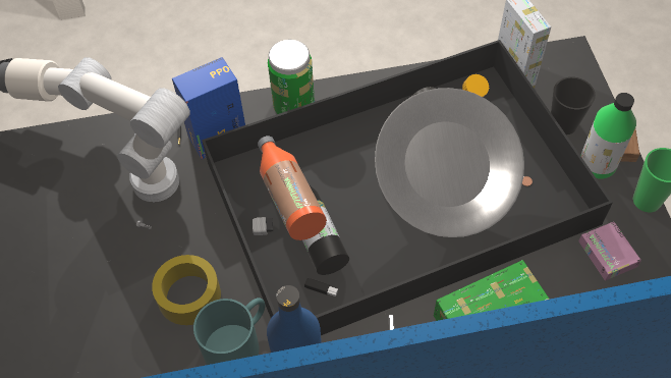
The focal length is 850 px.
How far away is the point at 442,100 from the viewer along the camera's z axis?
148.0 centimetres

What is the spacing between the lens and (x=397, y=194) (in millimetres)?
1445

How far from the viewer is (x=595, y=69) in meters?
1.692

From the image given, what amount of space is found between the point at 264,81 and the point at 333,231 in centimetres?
146.7

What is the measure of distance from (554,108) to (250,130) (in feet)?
1.826

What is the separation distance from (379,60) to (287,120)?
134.6 cm

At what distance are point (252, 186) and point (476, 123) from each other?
41.7 cm

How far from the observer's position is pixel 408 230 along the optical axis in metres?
1.499

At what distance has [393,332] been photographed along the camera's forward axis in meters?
0.876

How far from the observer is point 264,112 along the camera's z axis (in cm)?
165.1

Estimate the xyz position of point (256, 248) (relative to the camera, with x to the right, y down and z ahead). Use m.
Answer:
(-0.138, 0.103, 1.487)

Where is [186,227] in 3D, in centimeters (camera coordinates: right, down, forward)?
(-26.4, 6.9, 151.6)

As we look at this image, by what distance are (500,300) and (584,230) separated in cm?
24.2

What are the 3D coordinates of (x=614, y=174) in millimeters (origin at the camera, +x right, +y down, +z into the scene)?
(510, -26, 1558)

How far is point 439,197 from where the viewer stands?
146.3cm

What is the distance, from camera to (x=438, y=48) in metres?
2.886

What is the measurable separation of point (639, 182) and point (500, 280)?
319 mm

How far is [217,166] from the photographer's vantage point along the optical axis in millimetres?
1582
